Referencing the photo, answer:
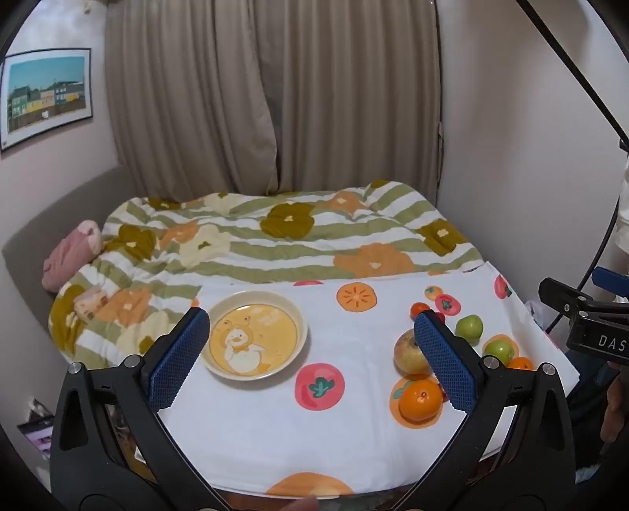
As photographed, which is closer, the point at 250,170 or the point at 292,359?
the point at 292,359

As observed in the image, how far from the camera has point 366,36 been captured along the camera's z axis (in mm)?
984

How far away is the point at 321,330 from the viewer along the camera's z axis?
41.4 centimetres

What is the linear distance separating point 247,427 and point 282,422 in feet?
0.169

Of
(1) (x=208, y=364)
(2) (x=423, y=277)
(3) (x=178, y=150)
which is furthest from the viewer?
(3) (x=178, y=150)

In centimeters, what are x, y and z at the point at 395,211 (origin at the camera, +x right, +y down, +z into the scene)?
(41.2, -14.3, 115.6)

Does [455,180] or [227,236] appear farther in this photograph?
[455,180]

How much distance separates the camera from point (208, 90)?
1110mm

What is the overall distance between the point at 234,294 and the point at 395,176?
135.6 centimetres

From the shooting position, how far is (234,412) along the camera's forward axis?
0.912 feet

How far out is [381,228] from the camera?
978mm

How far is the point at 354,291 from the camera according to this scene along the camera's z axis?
0.495 m

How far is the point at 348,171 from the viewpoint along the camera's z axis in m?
1.437

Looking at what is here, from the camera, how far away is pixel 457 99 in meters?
1.016

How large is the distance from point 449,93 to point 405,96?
283 mm

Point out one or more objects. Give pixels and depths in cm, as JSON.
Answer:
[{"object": "plate", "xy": [254, 341], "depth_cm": 38.9}]

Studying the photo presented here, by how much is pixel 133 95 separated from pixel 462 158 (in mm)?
2040

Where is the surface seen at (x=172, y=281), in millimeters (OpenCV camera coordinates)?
(-553, 161, 829)
